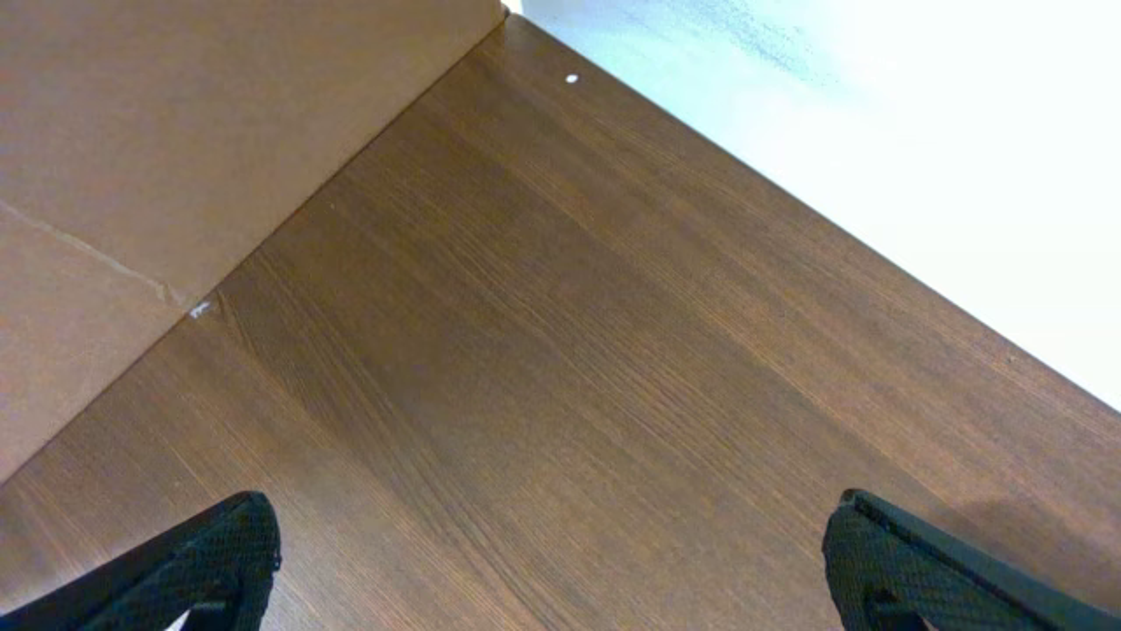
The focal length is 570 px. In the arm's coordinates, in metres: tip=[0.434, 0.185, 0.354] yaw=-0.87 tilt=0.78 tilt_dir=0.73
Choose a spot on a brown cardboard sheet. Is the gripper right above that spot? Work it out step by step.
Brown cardboard sheet: at (188, 107)
Where the gripper would land: (571, 512)
Error right in the picture ≈ -0.267 m
Error up in the picture ≈ 0.262 m
Picture right, in the arm's axes = (cos(yaw), sin(yaw)) = (cos(-0.87), sin(-0.87)) = (0.645, -0.764)
Picture up, in the arm's axes = (-sin(yaw), cos(yaw)) = (0.764, 0.645)
Move = error right × picture right + error up × picture up = -0.267 × (0.645, -0.764) + 0.262 × (0.764, 0.645) = (0.028, 0.373) m
Goal = tip + move = (0.434, 0.185) + (0.028, 0.373) = (0.462, 0.558) m
Distance to move = √(0.028² + 0.373²) = 0.374 m
Lined up (within 0.02 m)? 0.374 ≥ 0.02, so no
